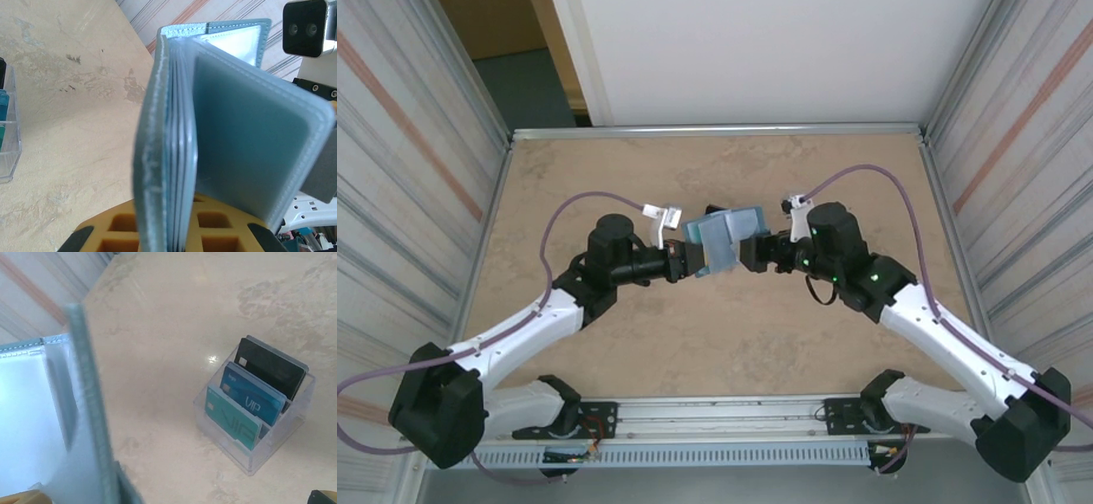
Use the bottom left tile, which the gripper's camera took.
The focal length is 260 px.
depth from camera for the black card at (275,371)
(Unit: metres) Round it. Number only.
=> 0.29
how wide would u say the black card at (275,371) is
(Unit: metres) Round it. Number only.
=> 0.04
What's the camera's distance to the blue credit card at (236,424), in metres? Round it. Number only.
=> 0.31
